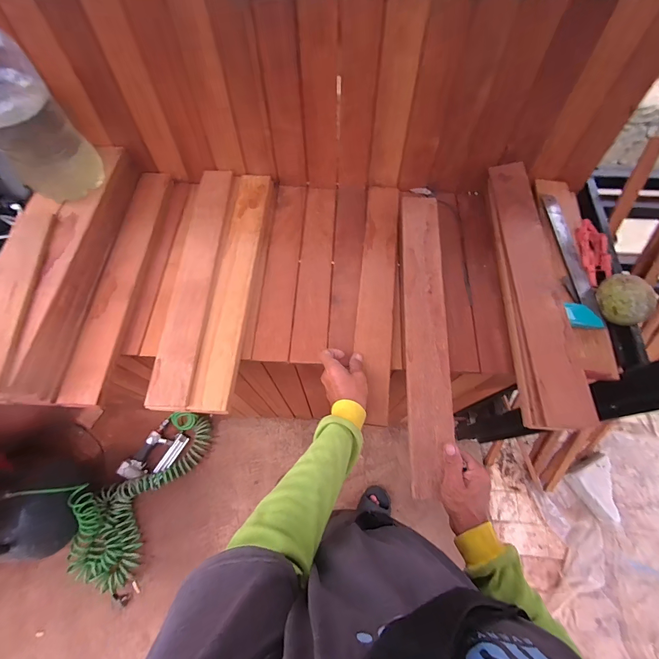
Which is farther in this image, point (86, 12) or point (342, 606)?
point (86, 12)

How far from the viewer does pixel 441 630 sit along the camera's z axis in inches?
7.96

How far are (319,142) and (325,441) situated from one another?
1.884ft

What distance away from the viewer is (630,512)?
1.179 meters

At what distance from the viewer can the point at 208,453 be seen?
130.1cm

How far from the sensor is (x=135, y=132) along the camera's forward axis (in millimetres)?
678

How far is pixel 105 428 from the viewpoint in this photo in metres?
1.349

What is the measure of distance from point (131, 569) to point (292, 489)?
3.975ft

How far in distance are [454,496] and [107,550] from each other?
4.294 ft

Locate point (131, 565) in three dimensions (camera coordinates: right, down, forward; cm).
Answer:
(-69.3, 82.6, 115.9)

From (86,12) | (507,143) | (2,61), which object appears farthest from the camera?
(507,143)

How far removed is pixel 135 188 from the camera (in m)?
0.711

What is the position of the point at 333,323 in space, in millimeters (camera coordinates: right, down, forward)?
(7, -12, 615)

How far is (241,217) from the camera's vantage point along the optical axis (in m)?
0.682

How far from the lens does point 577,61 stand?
539 mm

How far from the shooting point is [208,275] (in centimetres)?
61.6

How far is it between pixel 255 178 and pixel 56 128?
0.344 meters

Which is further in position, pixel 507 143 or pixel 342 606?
pixel 507 143

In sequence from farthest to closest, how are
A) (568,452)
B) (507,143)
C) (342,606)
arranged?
1. (568,452)
2. (507,143)
3. (342,606)

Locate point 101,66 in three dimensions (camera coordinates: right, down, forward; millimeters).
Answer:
(-396, -457, 576)

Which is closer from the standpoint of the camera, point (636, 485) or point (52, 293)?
point (52, 293)

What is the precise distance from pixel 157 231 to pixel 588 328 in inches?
32.62

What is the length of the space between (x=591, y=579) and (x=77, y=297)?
1661 mm
